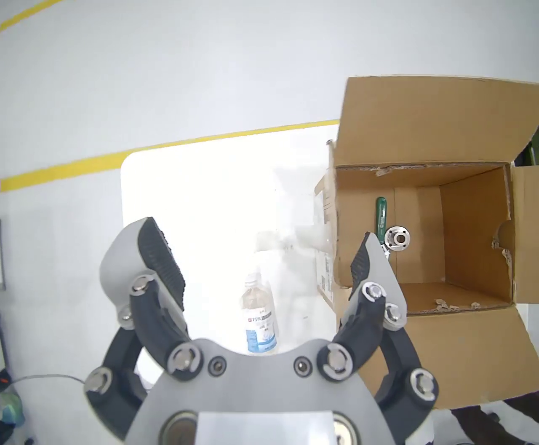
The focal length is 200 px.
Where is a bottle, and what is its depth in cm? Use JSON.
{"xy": [257, 301], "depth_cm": 42.5}
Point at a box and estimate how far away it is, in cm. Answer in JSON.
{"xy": [435, 146], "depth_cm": 26.6}
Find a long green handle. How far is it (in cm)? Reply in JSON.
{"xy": [380, 201], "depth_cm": 44.2}
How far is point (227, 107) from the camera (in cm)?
111.1
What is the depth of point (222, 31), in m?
1.133
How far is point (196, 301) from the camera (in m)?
0.485
